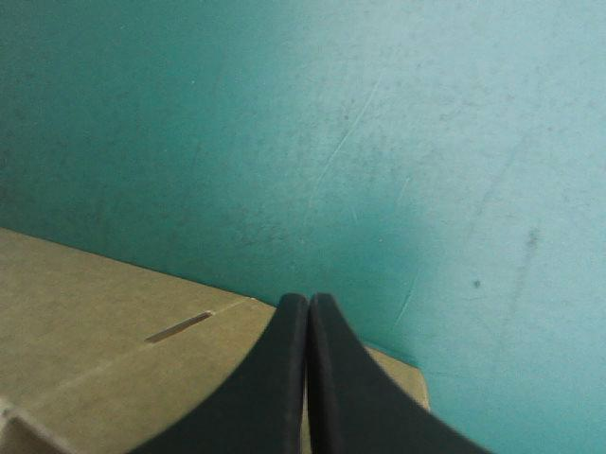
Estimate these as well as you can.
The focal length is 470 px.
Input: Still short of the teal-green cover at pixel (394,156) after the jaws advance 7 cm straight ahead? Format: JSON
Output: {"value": true}
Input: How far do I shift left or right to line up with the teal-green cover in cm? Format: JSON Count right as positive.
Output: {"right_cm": 5.0}
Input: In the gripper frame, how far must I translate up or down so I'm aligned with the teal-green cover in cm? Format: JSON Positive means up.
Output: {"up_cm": 0.6}
